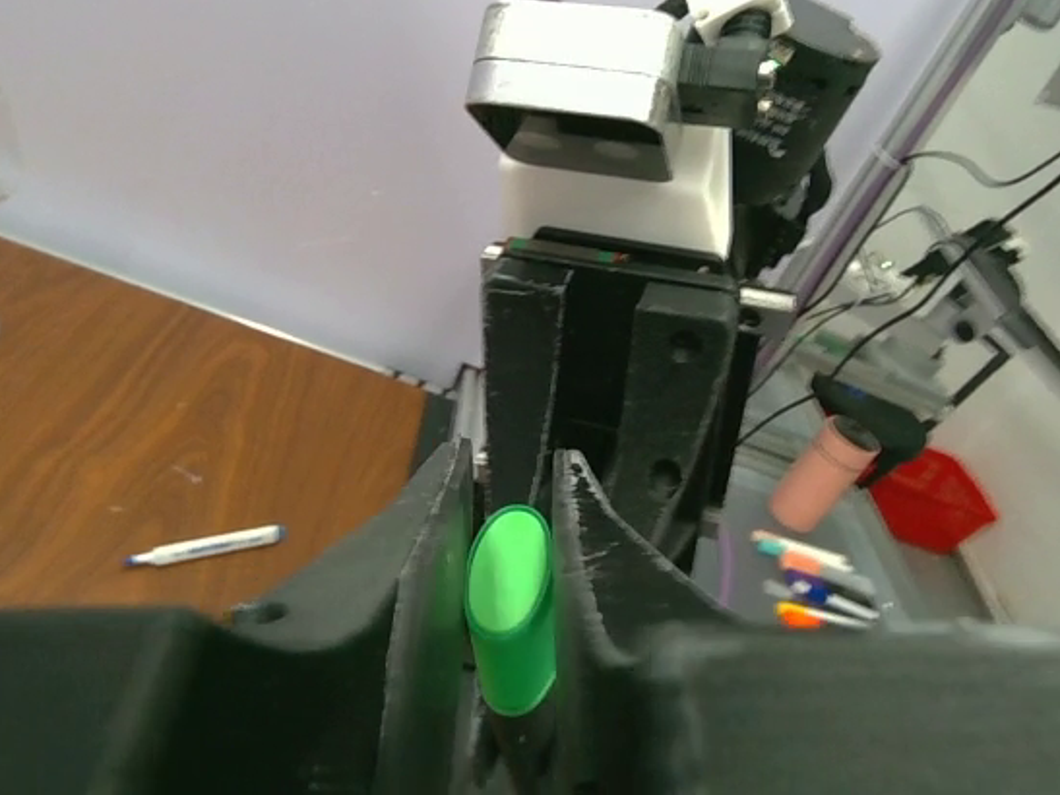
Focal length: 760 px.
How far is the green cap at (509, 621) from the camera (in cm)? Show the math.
Physical size ≈ 3.7 cm
Endpoints: (505, 509), (514, 714)
Size in the image = √((514 − 505)² + (714 − 509)²) = 205 px
Depth = focal length × physical size ÷ size in the image = 760 × 3.7 ÷ 205 = 13.7 cm
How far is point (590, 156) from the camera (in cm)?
17.0
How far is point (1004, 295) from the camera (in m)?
0.686
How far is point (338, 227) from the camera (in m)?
0.806
